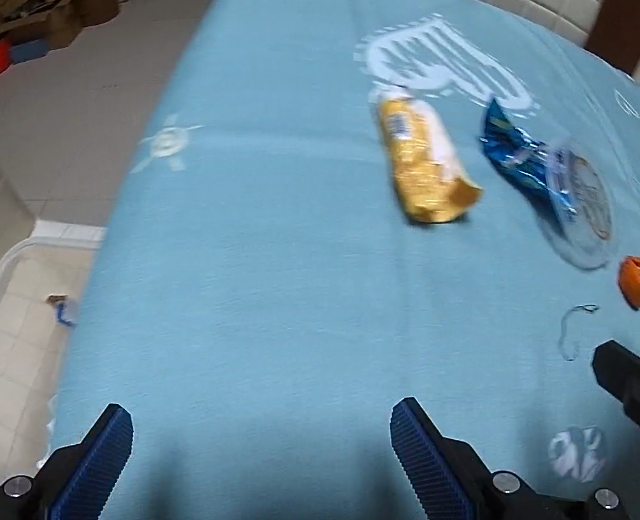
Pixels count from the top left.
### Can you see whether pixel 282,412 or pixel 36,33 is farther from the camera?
Pixel 36,33.

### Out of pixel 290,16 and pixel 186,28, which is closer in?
Pixel 290,16.

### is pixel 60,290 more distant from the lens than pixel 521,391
Yes.

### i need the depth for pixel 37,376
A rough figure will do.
0.41 m.

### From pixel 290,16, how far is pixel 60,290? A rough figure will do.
0.39 m.

